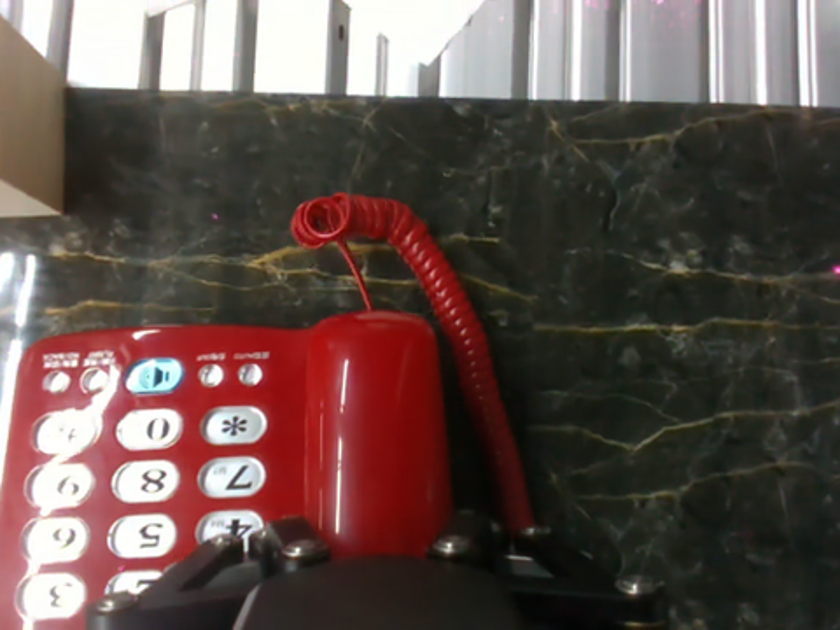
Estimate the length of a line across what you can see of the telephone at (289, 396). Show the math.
Actual span: about 18.0 cm
Opposite edges: (6, 462), (487, 351)
Span in pixels = sqrt((487 - 6)^2 + (462 - 351)^2) = 494 px
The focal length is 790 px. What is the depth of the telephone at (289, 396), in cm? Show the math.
Depth = focal length * actual span / span in pixels = 790 * 18.0 / 494 = 28.8 cm
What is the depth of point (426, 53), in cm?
33.7
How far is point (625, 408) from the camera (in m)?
0.318
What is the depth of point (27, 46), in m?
0.296
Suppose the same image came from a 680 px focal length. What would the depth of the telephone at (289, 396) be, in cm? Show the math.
Depth = focal length * actual span / span in pixels = 680 * 18.0 / 494 = 24.8 cm
